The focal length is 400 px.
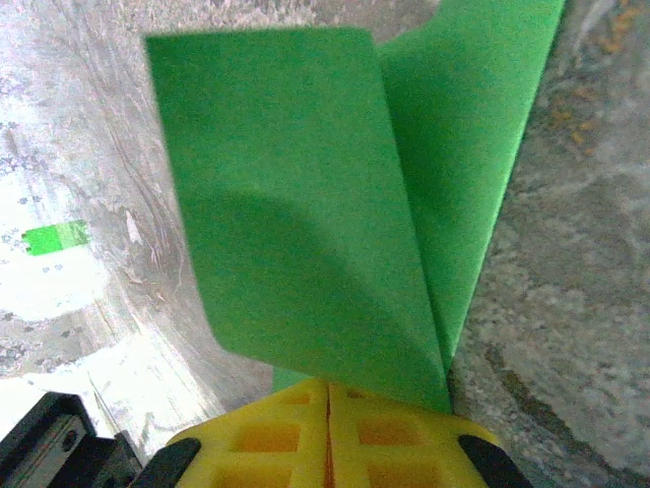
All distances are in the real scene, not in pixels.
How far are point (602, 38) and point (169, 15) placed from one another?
11.0cm

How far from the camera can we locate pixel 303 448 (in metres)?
0.062

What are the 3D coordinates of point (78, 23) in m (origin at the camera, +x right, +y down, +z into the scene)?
(-0.112, -0.100, 0.178)

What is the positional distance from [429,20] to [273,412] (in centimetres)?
6.9

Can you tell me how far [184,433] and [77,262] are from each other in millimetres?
409

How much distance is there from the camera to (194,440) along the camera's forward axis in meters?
0.064

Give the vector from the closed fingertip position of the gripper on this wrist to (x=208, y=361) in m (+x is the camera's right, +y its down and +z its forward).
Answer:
(-0.050, 0.014, 0.073)

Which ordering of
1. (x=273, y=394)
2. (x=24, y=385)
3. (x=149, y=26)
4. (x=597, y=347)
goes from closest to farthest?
(x=597, y=347) → (x=273, y=394) → (x=149, y=26) → (x=24, y=385)

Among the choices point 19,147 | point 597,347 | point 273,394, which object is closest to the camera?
point 597,347

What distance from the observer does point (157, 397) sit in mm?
272

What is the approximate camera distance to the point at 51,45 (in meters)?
0.232

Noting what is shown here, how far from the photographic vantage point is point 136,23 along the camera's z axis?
12.9 cm

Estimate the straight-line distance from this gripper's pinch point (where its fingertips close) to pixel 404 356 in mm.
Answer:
36

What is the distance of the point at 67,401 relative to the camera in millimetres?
125

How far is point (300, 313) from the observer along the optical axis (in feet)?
0.212

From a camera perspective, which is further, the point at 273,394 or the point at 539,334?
the point at 273,394

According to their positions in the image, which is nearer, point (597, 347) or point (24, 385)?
point (597, 347)

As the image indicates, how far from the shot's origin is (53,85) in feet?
0.846

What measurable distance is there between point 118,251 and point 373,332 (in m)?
0.223

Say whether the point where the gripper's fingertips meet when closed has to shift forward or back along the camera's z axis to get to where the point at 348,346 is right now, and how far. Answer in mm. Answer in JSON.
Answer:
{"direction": "back", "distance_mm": 28}

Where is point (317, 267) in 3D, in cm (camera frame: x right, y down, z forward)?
(-0.1, 0.4, 6.0)

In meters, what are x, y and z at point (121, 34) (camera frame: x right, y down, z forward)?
(-0.074, -0.076, 0.142)

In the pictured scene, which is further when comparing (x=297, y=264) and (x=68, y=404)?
(x=68, y=404)

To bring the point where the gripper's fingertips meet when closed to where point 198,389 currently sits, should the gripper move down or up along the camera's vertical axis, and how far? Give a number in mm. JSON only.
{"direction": "down", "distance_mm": 35}

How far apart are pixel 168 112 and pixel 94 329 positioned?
1.562ft

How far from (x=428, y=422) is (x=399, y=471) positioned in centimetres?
1.2

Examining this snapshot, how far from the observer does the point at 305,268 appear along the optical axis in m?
0.061
